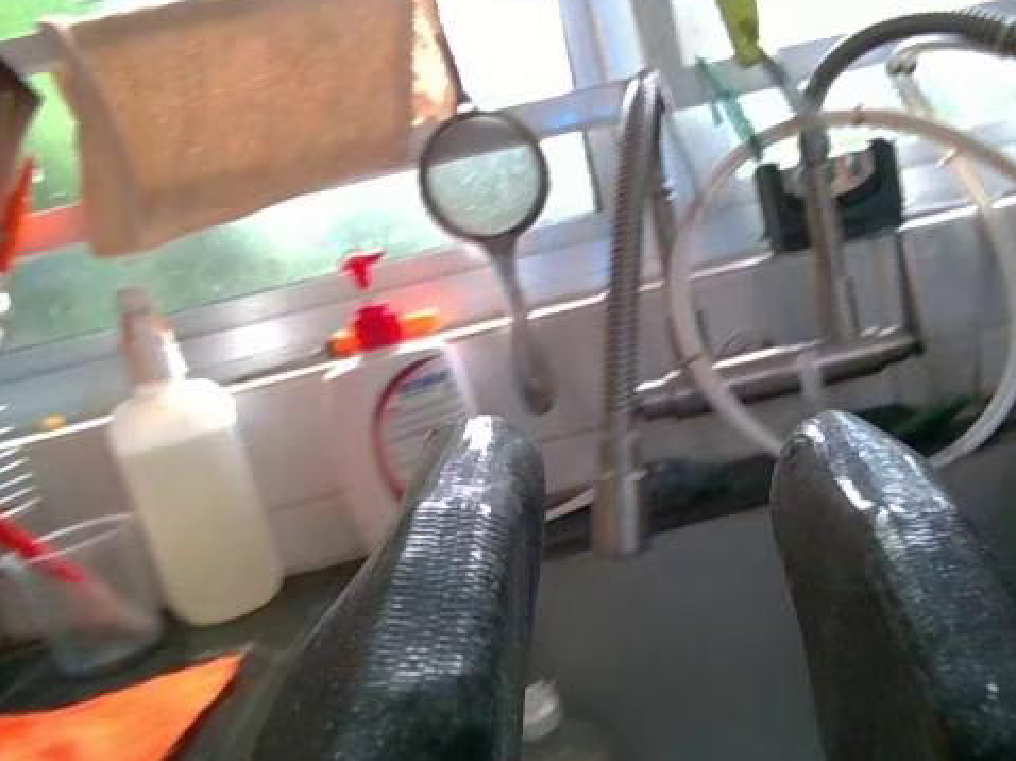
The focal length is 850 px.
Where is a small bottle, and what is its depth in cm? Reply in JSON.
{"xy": [179, 453], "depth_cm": 48.8}
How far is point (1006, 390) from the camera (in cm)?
52.7
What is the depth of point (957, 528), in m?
0.072
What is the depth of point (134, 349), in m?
0.483
